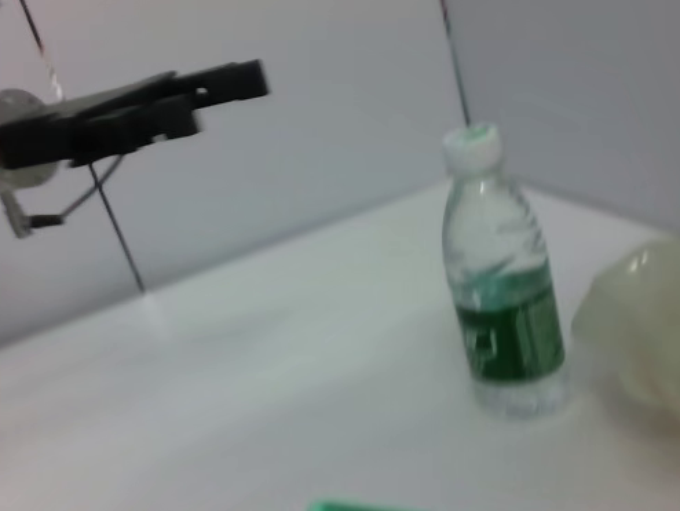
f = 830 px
Depth estimate for the bottle at (504, 298), please. Answer: 467 millimetres
Looking at this photo, is the point at (644, 456) farther from the camera than the point at (390, 444)? (yes/no) Answer: no
depth from camera for the point at (493, 343) Answer: 479 millimetres
Tell me the distance from the camera to the point at (665, 262). Answer: 539 millimetres
Guess how far the point at (424, 477) is from the lens. Answer: 477 millimetres
The bottle at (504, 298) is how far from the point at (493, 343)? Answer: 30 millimetres
